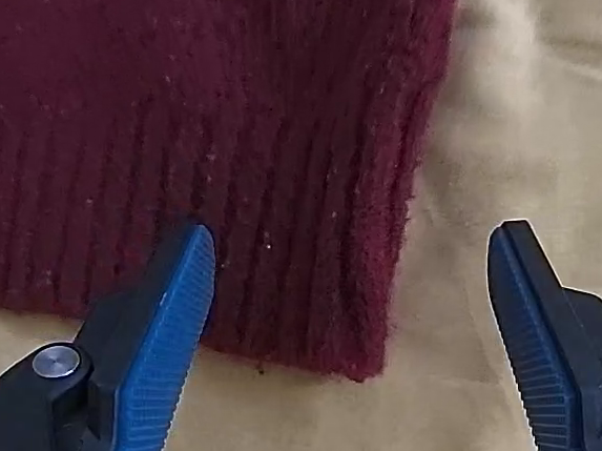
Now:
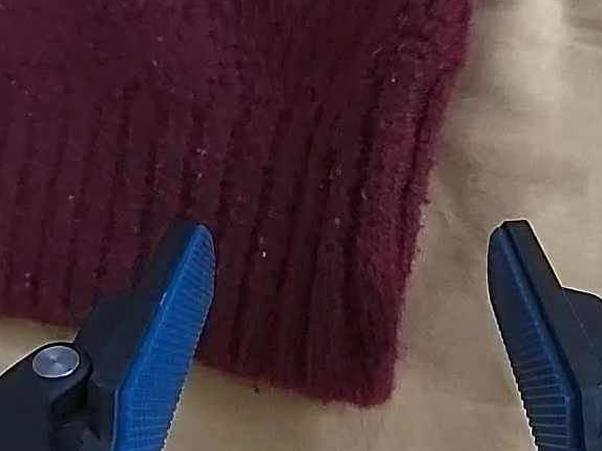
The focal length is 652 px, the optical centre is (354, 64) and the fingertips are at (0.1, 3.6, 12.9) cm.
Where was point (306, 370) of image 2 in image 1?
[307, 349]
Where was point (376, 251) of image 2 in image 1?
[368, 240]
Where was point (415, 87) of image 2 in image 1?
[401, 97]
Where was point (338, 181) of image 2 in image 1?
[335, 180]
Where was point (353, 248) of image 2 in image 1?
[348, 239]
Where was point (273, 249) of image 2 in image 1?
[276, 244]
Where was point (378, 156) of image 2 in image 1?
[369, 156]
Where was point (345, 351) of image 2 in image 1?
[342, 331]
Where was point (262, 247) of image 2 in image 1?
[266, 241]
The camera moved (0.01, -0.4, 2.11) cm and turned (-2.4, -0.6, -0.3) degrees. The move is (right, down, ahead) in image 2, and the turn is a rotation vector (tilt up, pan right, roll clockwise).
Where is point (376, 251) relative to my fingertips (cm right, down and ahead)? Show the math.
Match in image 1: (368, 240)
Lens distortion: small
With the camera's turn undone = (368, 240) rotated by (2.4, 0.6, 0.3) degrees = (374, 211)
Shift in y = 211 - 251 = -40 px
Pixels from centre = 211 - 64 = 147 px
Depth = (focal length * move down - pixels from centre * move ahead) / shift = (652 * (-0.4) - 147 * 2.11) / (-40) = (-260.8 - 310.17) / (-40) = -570.97 / (-40) = 14.3 cm
Right of the camera = (x - centre x) * depth / focal length = (376 - 354) * 14.3 / 652 = 0.5 cm
Down from the camera = (y - centre y) * depth / focal length = (251 - 64) * 14.3 / 652 = 4.1 cm
From the fingertips = (right, down, depth) - fingertips = (0.5, 4.1, 14.3) - (0.1, 3.6, 12.9) = (0.4, 0.5, 1.4) cm
Is that point where the fingertips would close? maybe
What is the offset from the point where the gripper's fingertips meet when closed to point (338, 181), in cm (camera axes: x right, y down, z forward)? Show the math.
Match in image 1: (335, 180)
Lens distortion: small
With the camera's turn undone = (335, 180) rotated by (2.4, 0.6, 0.3) degrees = (341, 152)
Shift in y = 152 - 181 = -29 px
Pixels from centre = 152 - 64 = 88 px
Depth = (focal length * move down - pixels from centre * move ahead) / shift = (652 * (-0.4) - 88 * 2.11) / (-29) = (-260.8 - 185.68) / (-29) = -446.48 / (-29) = 15.4 cm
Right of the camera = (x - centre x) * depth / focal length = (338 - 354) * 15.4 / 652 = -0.4 cm
Down from the camera = (y - centre y) * depth / focal length = (181 - 64) * 15.4 / 652 = 2.8 cm
From the fingertips = (right, down, depth) - fingertips = (-0.4, 2.8, 15.4) - (0.1, 3.6, 12.9) = (-0.5, -0.8, 2.5) cm
Is that point where the fingertips would close? no
